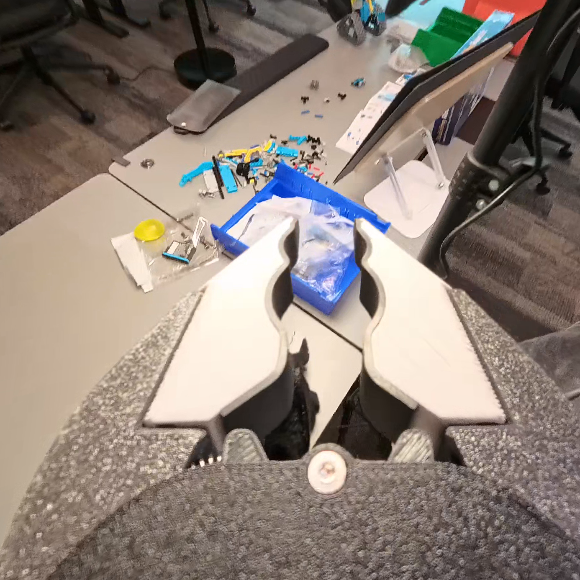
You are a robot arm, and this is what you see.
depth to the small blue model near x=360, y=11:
104cm.
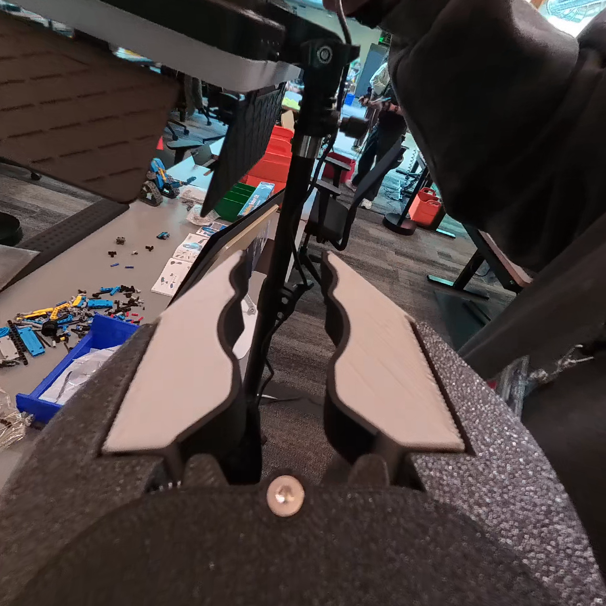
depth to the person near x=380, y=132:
337cm.
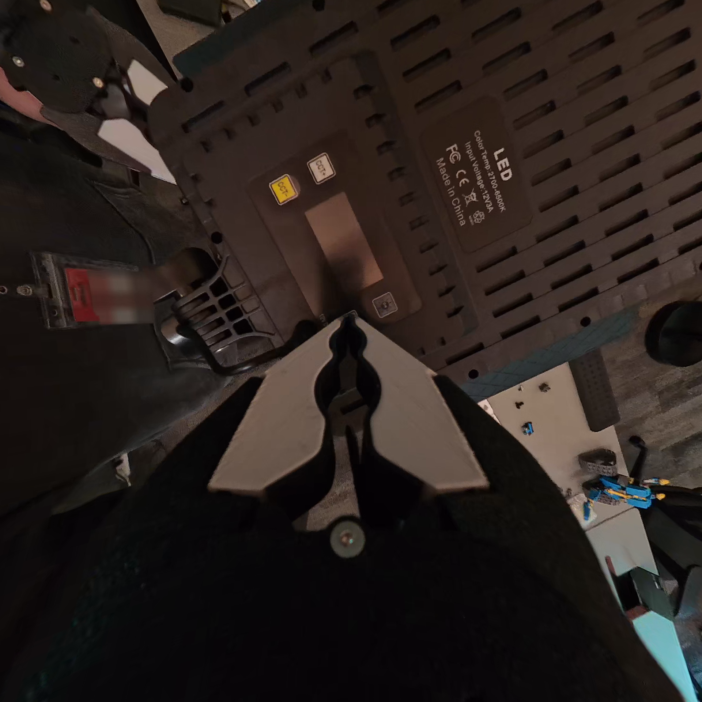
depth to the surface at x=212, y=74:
14cm.
